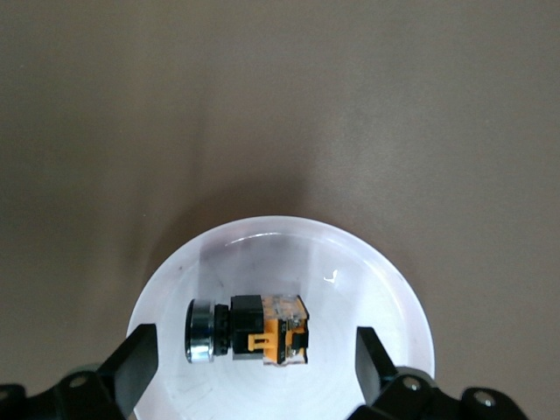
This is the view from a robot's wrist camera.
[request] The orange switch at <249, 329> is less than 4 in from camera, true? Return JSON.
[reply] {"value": false}
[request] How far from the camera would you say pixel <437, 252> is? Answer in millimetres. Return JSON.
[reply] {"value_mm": 214}
